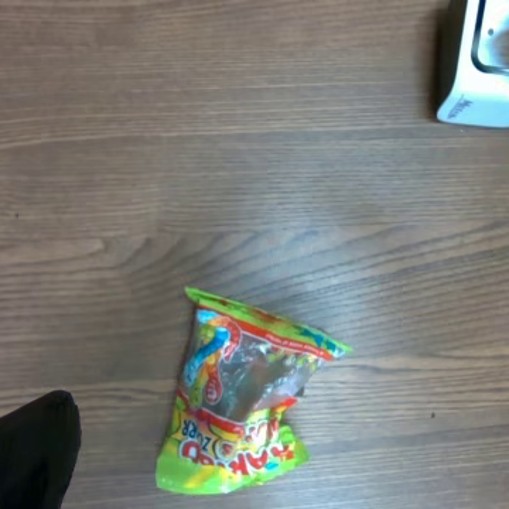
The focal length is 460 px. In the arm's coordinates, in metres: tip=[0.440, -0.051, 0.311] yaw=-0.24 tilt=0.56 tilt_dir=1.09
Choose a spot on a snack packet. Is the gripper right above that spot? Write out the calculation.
Snack packet: at (258, 354)
Where the gripper would land: (261, 324)
Error right in the image ≈ -0.003 m
Error up in the image ≈ -0.023 m
Image right, in the arm's axes = (cos(yaw), sin(yaw)) = (cos(-0.24), sin(-0.24)) = (0.971, -0.238)
Image up, in the arm's axes = (-sin(yaw), cos(yaw)) = (0.238, 0.971)
Move = error right × image right + error up × image up = -0.003 × (0.971, -0.238) + (-0.023) × (0.238, 0.971) = (-0.008, -0.022) m
New position = tip + move = (0.440, -0.051) + (-0.008, -0.022) = (0.432, -0.073) m
Distance to move = √((-0.008)² + (-0.022)²) = 0.023 m
Lined up (within 0.02 m)? 0.023 ≥ 0.02, so no
